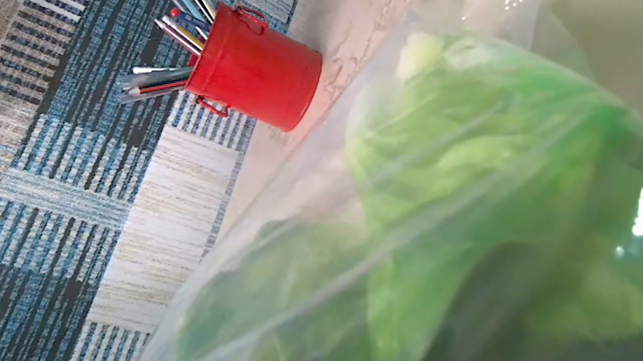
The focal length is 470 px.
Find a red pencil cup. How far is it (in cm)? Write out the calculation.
Pixel: (259, 71)
Opposite edges: (241, 112), (274, 30)
Apparent size = √((274 − 241)² + (112 − 30)²) = 88 px
Actual size ≈ 8.5 cm
Depth = focal length × actual size ÷ apparent size = 470 × 8.5 ÷ 88 = 45.4 cm
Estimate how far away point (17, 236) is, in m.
0.578
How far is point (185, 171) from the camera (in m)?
0.678
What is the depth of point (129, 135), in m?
0.646
